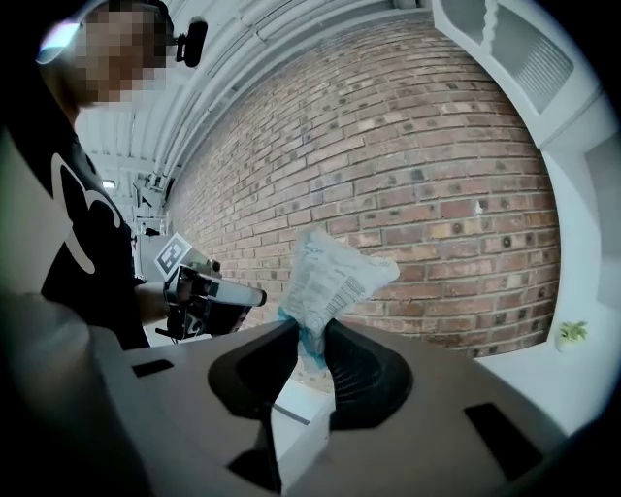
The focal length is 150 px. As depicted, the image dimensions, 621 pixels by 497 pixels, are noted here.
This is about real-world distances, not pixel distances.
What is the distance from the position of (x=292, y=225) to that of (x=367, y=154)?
39.7 cm

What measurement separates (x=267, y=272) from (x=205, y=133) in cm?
189.6

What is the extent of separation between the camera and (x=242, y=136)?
2.697 ft

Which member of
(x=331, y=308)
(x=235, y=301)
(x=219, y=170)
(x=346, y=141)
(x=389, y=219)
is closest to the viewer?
(x=331, y=308)

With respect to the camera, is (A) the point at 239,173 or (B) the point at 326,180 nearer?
(B) the point at 326,180

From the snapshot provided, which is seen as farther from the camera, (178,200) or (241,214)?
(178,200)

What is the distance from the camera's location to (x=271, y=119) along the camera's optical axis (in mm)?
676

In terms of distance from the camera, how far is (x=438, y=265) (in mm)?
351

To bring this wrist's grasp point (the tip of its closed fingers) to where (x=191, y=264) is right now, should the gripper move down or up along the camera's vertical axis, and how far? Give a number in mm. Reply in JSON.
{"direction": "up", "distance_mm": 27}

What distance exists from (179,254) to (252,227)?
1.983ft

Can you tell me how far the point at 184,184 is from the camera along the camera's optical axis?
1.57 metres

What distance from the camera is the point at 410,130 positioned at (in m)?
0.36

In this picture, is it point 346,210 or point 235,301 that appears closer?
point 235,301

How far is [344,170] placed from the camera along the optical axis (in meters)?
0.49

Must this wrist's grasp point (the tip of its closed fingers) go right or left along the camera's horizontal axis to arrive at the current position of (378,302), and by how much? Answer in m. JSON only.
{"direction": "right", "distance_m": 0.230}

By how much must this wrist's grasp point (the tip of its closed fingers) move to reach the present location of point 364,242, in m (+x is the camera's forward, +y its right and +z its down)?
(0.360, 0.181, -0.071)

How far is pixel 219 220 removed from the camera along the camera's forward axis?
960 mm

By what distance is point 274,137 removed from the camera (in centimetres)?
66.3

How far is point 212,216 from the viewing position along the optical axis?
1.03 meters

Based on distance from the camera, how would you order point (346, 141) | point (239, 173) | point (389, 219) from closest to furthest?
1. point (389, 219)
2. point (346, 141)
3. point (239, 173)

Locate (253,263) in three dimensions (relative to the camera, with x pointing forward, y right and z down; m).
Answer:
(0.762, -0.312, 0.086)

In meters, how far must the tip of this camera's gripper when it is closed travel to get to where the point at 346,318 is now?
0.47

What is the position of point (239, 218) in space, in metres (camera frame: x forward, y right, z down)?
(0.824, -0.435, -0.174)

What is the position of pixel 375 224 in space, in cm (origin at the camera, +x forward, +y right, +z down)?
(44.6, 20.4, -7.4)

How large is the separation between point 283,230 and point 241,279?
0.45m

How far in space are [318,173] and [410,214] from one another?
0.37 metres

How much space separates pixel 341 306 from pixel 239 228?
86.8cm
